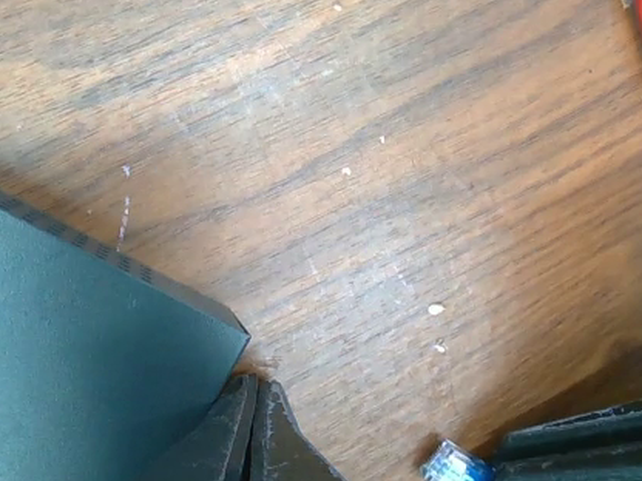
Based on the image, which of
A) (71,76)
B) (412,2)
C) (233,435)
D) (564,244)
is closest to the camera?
(233,435)

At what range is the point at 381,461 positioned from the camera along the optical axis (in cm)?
16.1

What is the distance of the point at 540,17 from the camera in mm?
162

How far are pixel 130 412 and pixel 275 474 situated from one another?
41 mm

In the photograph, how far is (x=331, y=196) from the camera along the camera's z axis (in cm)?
15.0

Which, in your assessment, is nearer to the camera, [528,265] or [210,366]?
[210,366]

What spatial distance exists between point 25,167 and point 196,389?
2.40 inches

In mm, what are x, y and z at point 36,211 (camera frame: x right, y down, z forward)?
(-58, -6, 119)

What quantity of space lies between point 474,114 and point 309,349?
0.073m

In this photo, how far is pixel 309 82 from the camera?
5.72 inches

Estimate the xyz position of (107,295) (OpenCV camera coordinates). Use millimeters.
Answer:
(-40, 10, 111)

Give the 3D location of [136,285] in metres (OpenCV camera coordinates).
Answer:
(-0.035, 0.009, 0.113)

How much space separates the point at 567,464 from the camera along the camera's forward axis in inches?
5.80

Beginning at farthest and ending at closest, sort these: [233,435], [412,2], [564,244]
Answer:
[564,244]
[412,2]
[233,435]

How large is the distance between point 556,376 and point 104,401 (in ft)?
0.419

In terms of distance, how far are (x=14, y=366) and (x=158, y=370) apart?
0.026 meters

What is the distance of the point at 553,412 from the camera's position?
17.6 cm

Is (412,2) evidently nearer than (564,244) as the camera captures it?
Yes

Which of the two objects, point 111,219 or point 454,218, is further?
point 454,218

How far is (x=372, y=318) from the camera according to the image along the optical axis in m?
0.156

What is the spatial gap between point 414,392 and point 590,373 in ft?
0.188

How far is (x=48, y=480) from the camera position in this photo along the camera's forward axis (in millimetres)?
111

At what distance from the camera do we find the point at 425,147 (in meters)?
0.156
